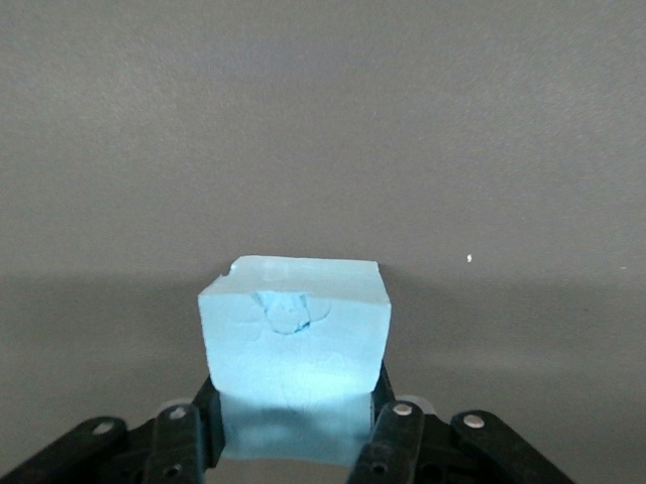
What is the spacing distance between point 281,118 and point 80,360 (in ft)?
0.514

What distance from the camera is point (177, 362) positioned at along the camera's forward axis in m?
0.194

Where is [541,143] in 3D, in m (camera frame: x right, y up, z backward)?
(0.098, 0.047, -0.177)

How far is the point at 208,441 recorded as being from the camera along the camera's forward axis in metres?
0.121

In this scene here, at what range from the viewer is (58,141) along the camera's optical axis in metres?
0.183

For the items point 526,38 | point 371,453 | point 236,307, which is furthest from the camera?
point 526,38

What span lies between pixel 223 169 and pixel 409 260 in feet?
0.318

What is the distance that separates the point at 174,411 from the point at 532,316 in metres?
0.162

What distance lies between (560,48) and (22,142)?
0.822 ft

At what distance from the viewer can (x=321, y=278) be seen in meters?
0.152

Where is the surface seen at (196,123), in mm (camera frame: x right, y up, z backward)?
(-60, 57, -180)

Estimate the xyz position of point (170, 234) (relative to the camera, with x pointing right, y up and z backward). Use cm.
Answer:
(-7.5, 0.6, -18.7)

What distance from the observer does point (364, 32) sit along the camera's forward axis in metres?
0.173

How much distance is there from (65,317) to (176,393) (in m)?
0.067

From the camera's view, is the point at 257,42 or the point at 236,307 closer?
the point at 236,307

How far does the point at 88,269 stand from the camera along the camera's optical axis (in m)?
0.190

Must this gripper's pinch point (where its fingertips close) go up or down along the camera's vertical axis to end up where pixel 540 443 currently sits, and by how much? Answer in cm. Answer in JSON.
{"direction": "down", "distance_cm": 3.7}

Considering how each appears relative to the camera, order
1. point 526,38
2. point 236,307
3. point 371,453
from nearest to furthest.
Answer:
point 371,453
point 236,307
point 526,38

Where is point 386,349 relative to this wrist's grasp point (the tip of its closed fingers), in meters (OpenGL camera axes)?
(0.040, 0.012, -0.027)

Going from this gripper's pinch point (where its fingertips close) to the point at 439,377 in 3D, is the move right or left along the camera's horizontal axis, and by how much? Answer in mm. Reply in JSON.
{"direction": "right", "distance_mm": 66}

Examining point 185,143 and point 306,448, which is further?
point 185,143

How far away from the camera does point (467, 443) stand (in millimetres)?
100

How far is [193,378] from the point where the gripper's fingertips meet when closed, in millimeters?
65

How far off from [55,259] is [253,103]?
0.405ft

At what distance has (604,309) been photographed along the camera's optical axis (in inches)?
7.34

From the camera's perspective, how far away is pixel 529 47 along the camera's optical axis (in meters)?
0.172

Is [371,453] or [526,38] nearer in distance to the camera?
[371,453]
